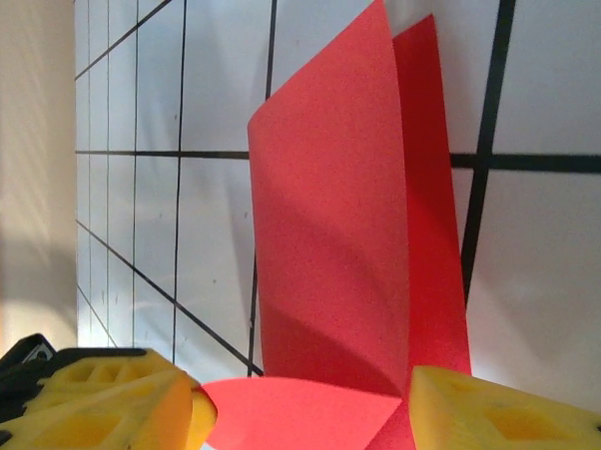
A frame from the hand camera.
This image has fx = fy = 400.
Must the end effector translate rightward to align with the paper near x=359, y=259? Yes or no?
Answer:
yes
Gripper frame: the paper near x=359, y=259's up/down offset from the tool axis?
Answer:
It's 1.5 cm up.
How much approach distance remains between the fingertips and the paper near x=359, y=259?
Answer:
3.7 cm or so.
